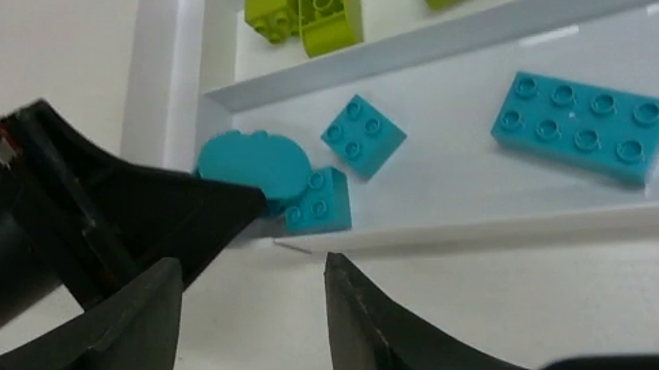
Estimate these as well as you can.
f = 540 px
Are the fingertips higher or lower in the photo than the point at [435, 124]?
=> Lower
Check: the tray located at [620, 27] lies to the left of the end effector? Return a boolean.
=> False
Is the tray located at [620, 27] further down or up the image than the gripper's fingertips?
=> Up
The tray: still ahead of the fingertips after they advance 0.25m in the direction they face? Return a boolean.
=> False
